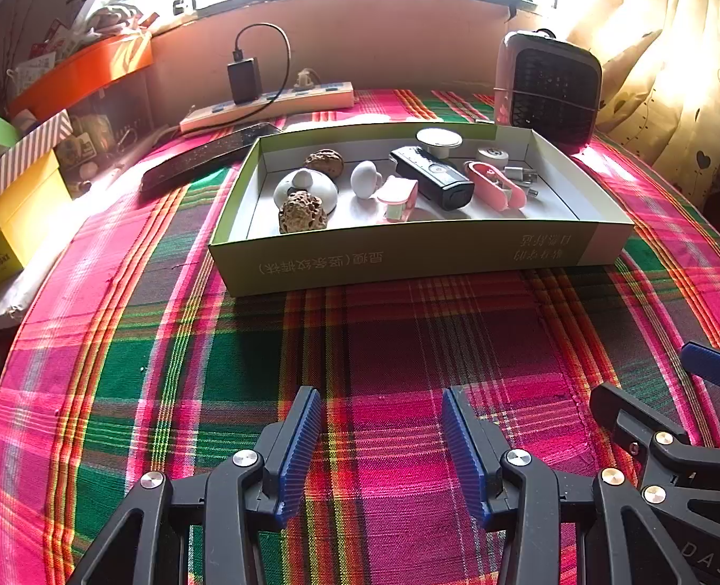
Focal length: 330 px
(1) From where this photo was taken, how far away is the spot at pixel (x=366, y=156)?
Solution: 25.6 centimeters
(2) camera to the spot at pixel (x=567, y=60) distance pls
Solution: 21.2 centimeters
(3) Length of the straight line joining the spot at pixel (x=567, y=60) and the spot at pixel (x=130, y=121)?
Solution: 64.1 centimeters
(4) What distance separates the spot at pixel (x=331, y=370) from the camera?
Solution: 13.5 centimeters
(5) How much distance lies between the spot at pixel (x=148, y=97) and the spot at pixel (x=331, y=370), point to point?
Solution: 65.1 centimeters
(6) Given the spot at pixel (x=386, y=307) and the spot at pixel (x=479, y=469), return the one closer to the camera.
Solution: The spot at pixel (x=479, y=469)
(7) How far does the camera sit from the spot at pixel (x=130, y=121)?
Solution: 41.3 centimeters
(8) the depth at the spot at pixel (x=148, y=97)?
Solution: 44.8 centimeters
